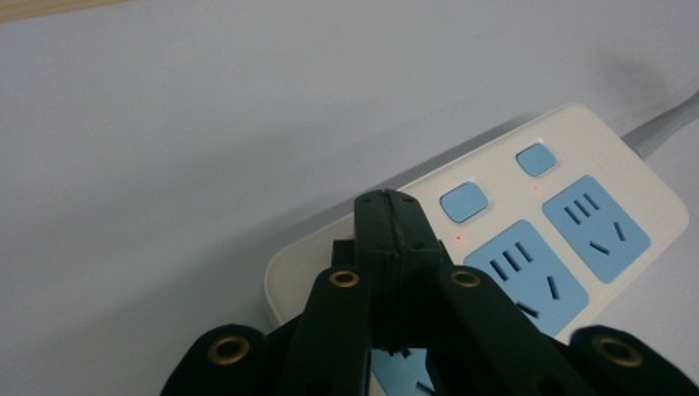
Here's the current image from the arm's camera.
Question: Please report the distance between the lens and the power strip.
Answer: About 13 centimetres.

Question: Please report the distance between the lens and the small blue button at pixel column 464, row 202.
Answer: About 13 centimetres.

Question: I'm about to grab the small blue button at pixel column 464, row 202. How wide is it?
Answer: About 1 centimetre.

Question: How far apart, point to point, are the small blue button at pixel column 464, row 202 and the power strip at pixel column 539, row 205?
Answer: About 3 centimetres.

